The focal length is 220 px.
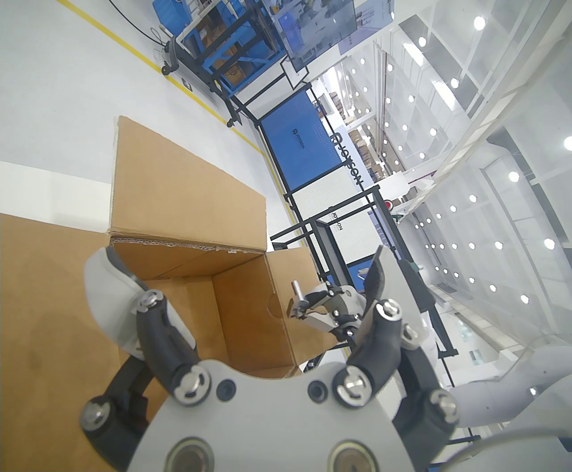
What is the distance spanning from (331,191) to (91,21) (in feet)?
9.837

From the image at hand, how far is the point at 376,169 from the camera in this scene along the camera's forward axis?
4.706 metres

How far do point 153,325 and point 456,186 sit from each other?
5.838 meters

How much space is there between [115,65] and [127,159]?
187.9 cm

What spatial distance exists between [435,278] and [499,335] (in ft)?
5.319

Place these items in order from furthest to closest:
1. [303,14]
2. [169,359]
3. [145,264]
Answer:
1. [303,14]
2. [145,264]
3. [169,359]

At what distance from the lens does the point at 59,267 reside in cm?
13.9

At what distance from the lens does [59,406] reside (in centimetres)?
11.0

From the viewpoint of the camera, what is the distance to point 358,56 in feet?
12.663

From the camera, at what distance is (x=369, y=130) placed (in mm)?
4796

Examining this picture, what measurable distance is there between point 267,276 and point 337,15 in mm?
2954

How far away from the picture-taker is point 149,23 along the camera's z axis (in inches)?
77.94

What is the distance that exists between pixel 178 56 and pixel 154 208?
8.917ft

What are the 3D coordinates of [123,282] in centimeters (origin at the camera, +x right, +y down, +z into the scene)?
(-5.9, 1.7, 8.2)

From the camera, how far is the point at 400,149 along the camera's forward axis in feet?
15.667

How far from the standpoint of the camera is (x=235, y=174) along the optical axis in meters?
2.351

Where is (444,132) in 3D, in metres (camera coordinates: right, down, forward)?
(3.178, -1.999, 3.773)

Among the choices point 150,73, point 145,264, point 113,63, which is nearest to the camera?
point 145,264

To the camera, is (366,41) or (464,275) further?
(464,275)

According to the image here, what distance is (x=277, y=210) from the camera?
3.017m

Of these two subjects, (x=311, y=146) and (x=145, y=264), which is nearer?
(x=145, y=264)

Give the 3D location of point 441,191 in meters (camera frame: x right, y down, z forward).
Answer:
(3.825, -1.110, 4.705)
